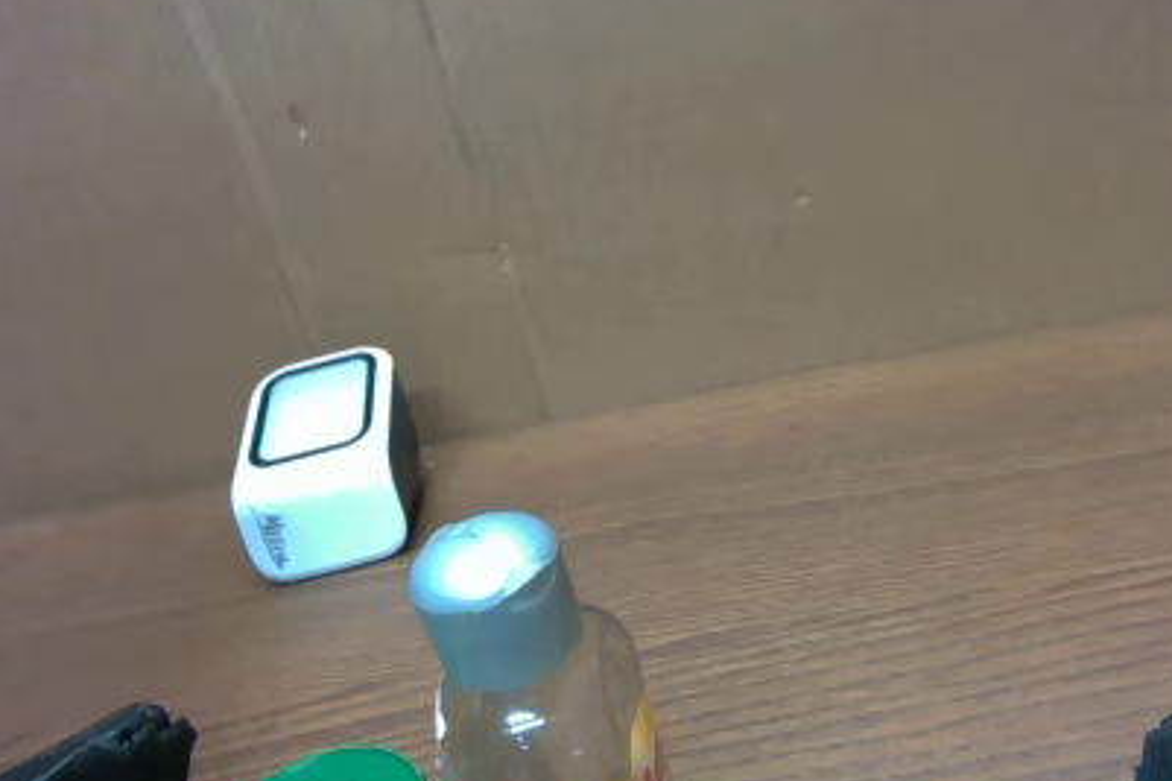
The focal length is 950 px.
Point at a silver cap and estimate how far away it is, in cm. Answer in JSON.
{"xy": [492, 586], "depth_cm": 18.3}
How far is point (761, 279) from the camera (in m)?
0.609
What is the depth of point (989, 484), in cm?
46.7
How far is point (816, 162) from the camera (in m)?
0.574
